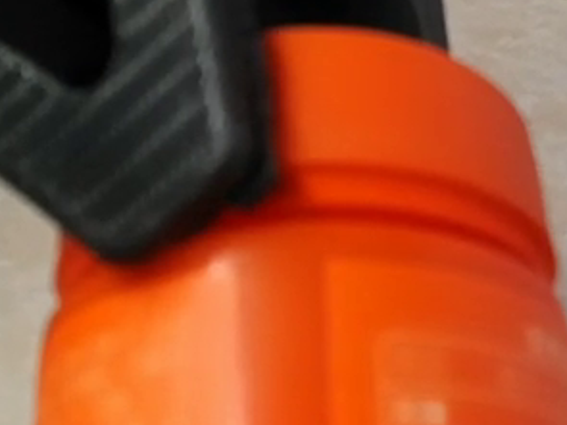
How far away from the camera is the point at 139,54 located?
0.077 metres

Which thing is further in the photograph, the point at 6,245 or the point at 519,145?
the point at 6,245

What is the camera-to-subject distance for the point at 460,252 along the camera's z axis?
0.077 meters

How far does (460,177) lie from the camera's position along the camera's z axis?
3.16 inches

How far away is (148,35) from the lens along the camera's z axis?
0.077 metres

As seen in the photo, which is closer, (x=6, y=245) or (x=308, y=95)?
(x=308, y=95)

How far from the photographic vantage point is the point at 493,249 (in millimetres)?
81

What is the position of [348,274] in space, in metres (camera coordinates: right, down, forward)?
(0.005, 0.005, 0.072)

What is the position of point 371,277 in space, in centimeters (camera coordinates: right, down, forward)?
(0.6, 0.5, 7.2)

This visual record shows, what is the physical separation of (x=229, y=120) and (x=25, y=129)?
2.0 centimetres

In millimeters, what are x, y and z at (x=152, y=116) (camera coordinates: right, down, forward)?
(-10, -7, 75)

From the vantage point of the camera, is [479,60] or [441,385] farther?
[479,60]

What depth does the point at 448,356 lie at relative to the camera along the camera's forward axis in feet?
0.232

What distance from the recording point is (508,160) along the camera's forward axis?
8.7 cm

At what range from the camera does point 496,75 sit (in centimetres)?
59.2

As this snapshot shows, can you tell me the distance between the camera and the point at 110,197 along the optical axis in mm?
76

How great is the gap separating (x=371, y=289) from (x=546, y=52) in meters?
0.578

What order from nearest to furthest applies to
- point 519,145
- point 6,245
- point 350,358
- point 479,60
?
point 350,358, point 519,145, point 6,245, point 479,60

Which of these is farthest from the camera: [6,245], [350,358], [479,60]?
[479,60]

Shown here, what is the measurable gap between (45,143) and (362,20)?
0.251 ft

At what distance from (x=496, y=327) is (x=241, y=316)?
2.0 cm
